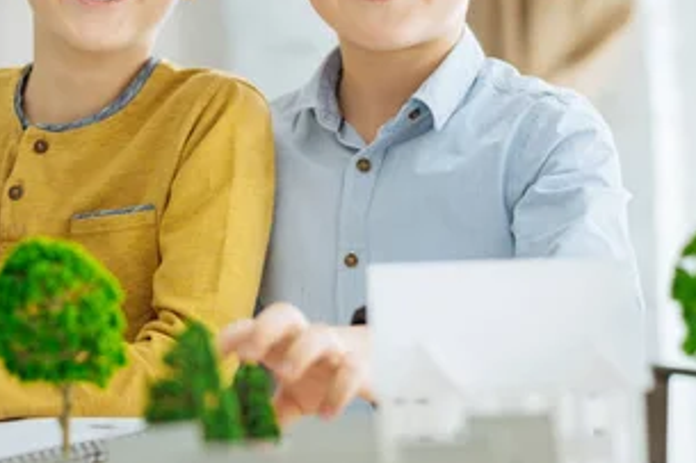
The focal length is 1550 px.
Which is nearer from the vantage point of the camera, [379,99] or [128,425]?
[128,425]

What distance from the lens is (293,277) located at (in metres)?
1.51

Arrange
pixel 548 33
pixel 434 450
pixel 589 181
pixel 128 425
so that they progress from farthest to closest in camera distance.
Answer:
pixel 548 33 > pixel 589 181 > pixel 128 425 > pixel 434 450

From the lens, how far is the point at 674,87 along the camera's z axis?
3.10 meters

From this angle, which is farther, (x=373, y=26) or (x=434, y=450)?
(x=373, y=26)

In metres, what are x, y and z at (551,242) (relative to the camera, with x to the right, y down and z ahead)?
(0.18, 0.01, 1.36)

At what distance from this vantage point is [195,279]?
1369 millimetres

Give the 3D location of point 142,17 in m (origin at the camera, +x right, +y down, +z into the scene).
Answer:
(-0.20, -0.21, 1.52)

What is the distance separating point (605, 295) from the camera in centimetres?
84

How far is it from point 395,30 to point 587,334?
0.70 m

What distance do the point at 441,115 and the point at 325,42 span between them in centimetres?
214

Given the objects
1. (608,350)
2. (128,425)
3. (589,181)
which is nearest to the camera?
(608,350)

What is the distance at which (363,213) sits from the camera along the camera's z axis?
1504mm

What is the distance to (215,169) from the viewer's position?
4.73 ft

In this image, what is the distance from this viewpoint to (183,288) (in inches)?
53.9

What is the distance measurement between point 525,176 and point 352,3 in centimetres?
23

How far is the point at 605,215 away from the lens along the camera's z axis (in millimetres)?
1361

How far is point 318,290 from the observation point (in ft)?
4.94

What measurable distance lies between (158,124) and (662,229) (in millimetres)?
1764

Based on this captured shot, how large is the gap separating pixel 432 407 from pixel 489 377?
3cm

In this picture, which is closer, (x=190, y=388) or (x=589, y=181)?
(x=190, y=388)

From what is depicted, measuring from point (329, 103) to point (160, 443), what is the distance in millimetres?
865

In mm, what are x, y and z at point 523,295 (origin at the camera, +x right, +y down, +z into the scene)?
(93, 34, 831)
